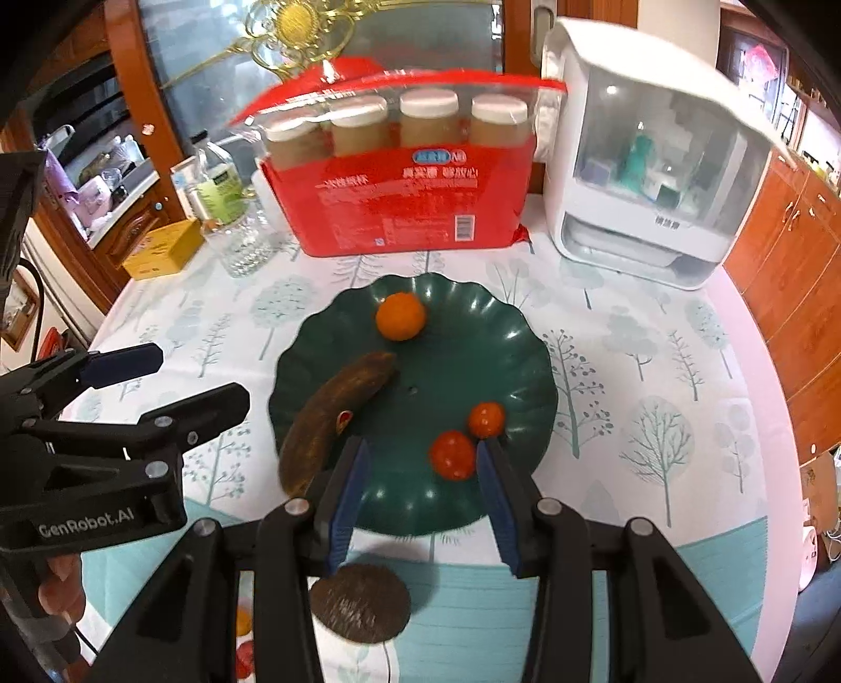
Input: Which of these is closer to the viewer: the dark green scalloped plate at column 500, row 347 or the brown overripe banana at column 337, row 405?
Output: the brown overripe banana
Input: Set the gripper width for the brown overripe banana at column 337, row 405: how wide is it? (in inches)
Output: 1.5 in
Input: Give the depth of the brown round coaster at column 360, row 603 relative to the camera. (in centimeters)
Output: 14.7 cm
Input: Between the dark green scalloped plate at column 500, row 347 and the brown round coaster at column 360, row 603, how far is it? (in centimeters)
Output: 23.2 cm
